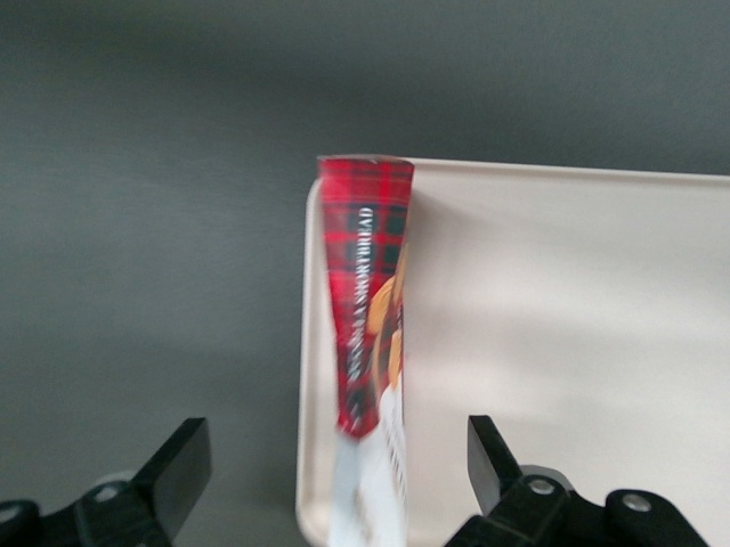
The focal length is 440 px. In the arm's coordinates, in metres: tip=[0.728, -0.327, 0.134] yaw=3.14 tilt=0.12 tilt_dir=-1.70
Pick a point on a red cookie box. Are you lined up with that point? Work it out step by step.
Red cookie box: pixel (368, 343)
Going straight down, the gripper lands at: (338, 397)
Error right in the image ≈ 0.013 m
Error up in the image ≈ 0.024 m
Image right, in the arm's axes = (cos(yaw), sin(yaw)) = (cos(3.14), sin(3.14)) = (-1.000, 0.002)
Image up, in the arm's axes = (-sin(yaw), cos(yaw)) = (-0.002, -1.000)
Move = error right × image right + error up × image up = 0.013 × (-1.000, 0.002) + 0.024 × (-0.002, -1.000) = (-0.013, -0.024) m
Target = tip + move = (0.728, -0.327) + (-0.013, -0.024) = (0.715, -0.351) m
Distance to move = √((-0.013)² + (-0.024)²) = 0.027 m
Lined up (within 0.02 m)? 0.027 ≥ 0.02, so no
